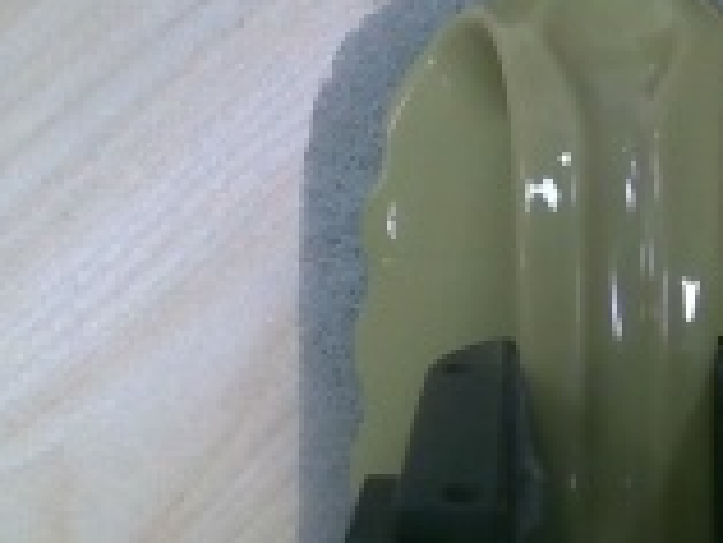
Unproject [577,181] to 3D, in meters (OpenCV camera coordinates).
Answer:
(0.021, -0.009, 0.095)

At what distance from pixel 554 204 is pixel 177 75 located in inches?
4.55

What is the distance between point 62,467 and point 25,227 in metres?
0.046

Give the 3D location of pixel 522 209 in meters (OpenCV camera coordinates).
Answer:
(0.016, -0.006, 0.097)

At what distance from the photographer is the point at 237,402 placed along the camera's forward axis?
0.650ft

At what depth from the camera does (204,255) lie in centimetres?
19.7

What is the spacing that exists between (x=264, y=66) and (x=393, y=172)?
0.084 meters

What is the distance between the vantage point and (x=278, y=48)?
19.4 cm

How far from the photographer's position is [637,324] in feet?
0.305

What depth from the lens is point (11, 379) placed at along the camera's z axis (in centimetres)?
20.0

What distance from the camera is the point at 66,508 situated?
0.202m

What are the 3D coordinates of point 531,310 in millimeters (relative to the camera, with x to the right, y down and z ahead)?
(17, 4, 96)

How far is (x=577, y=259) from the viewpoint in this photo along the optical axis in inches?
3.72

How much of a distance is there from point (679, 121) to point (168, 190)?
120 mm

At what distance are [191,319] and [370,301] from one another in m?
0.085

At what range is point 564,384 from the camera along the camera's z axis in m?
0.094

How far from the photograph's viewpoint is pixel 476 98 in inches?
4.31

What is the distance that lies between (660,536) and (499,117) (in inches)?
1.84
